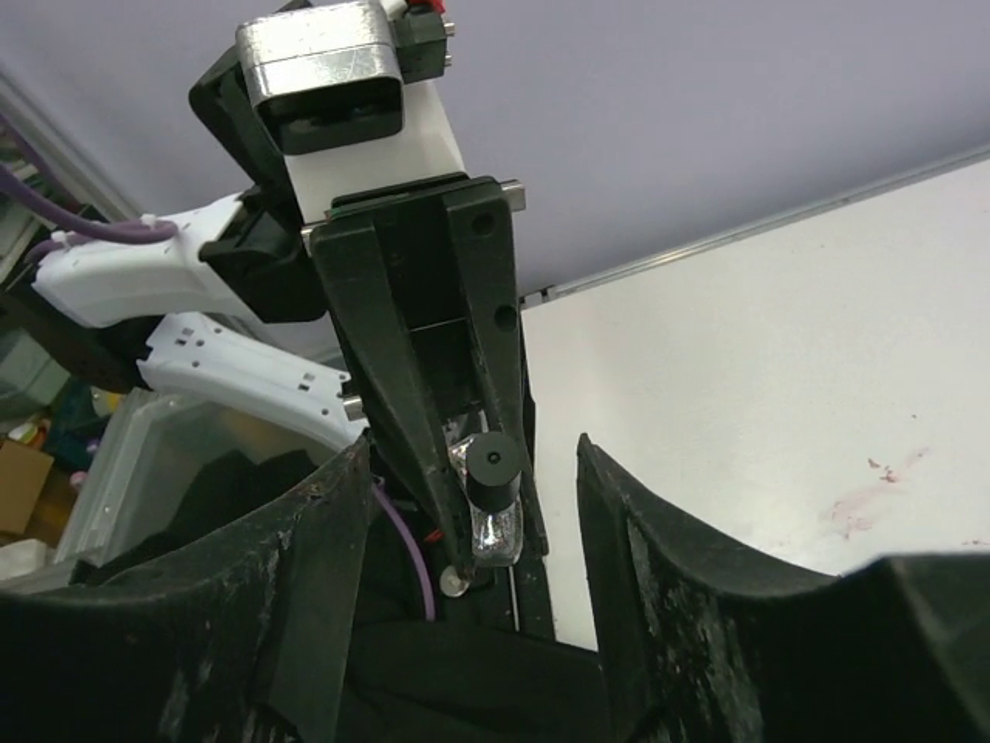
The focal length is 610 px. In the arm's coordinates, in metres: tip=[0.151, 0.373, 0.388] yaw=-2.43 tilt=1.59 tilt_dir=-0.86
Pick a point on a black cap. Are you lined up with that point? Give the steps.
Black cap: pixel (492, 452)
Where the gripper would land, going straight down: (497, 489)
Error right in the image ≈ -0.001 m
Error up in the image ≈ 0.011 m
Image right, in the arm's axes = (cos(yaw), sin(yaw)) = (cos(-2.43), sin(-2.43)) = (-0.757, -0.653)
Image up, in the arm's axes = (-sin(yaw), cos(yaw)) = (0.653, -0.757)
Move = error right · image right + error up · image up = -0.001 · (-0.757, -0.653) + 0.011 · (0.653, -0.757) = (0.008, -0.008) m
Target = tip + move = (0.151, 0.373) + (0.008, -0.008) = (0.159, 0.365) m
Distance to move = √(0.008² + (-0.008)²) = 0.011 m
Lined up (within 0.02 m)? 0.011 < 0.02, so yes
